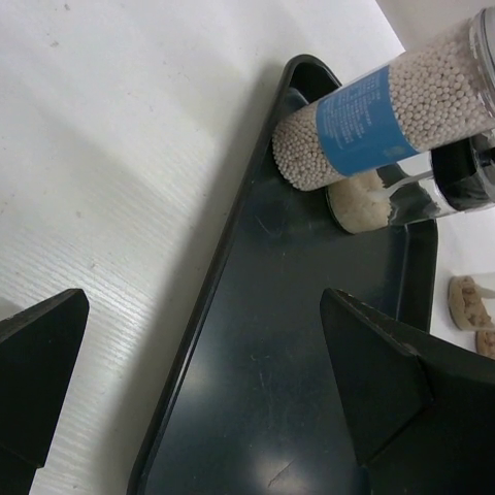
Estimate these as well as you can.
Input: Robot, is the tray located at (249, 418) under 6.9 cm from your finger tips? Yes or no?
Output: No.
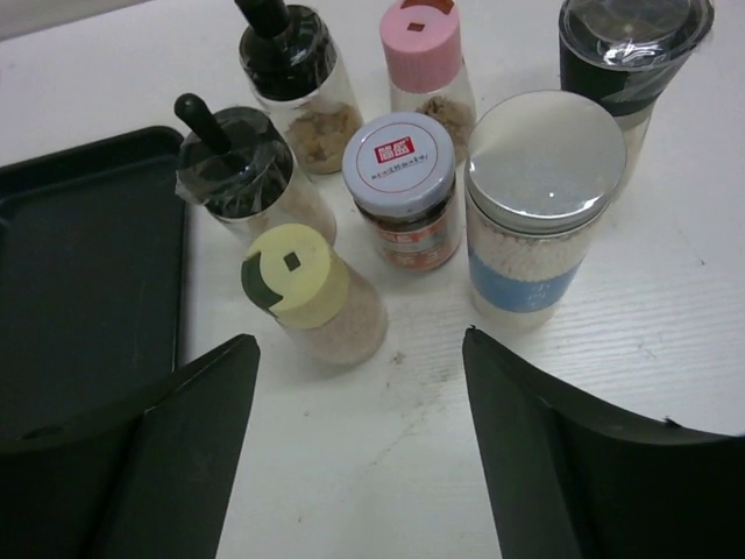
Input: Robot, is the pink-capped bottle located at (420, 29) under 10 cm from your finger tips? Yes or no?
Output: No.
